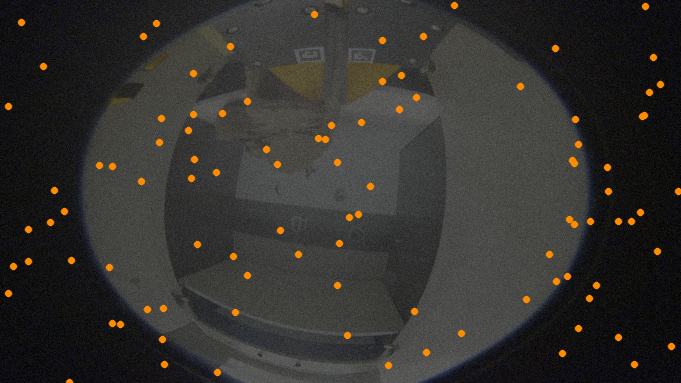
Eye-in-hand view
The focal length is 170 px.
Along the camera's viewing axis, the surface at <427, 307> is 6.4in out.
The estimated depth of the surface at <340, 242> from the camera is 18.1in.
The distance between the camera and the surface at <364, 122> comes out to 13.5in.
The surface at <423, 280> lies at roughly 8.8in from the camera.
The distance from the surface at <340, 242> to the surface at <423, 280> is 10.8in.
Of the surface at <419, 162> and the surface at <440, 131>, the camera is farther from the surface at <419, 162>.
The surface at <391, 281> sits 14.4in from the camera.
